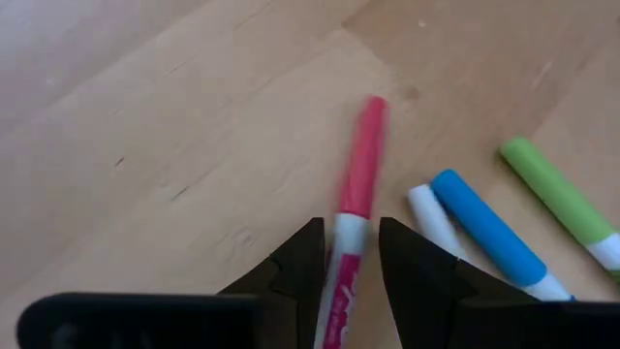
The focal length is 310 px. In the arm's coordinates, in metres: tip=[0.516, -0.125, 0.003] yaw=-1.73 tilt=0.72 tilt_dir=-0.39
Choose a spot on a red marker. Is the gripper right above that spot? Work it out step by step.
Red marker: pixel (360, 166)
Where the gripper would land: (341, 232)
Error right in the picture ≈ 0.006 m
Error up in the picture ≈ 0.022 m
Picture right, in the arm's axes = (cos(yaw), sin(yaw)) = (cos(-1.73), sin(-1.73)) = (-0.159, -0.987)
Picture up, in the arm's axes = (-sin(yaw), cos(yaw)) = (0.987, -0.159)
Move = error right × picture right + error up × picture up = 0.006 × (-0.159, -0.987) + 0.022 × (0.987, -0.159) = (0.021, -0.009) m
New position = tip + move = (0.516, -0.125) + (0.021, -0.009) = (0.537, -0.134) m
Distance to move = √(0.021² + (-0.009)²) = 0.023 m
Lined up (within 0.02 m)? 0.023 ≥ 0.02, so no
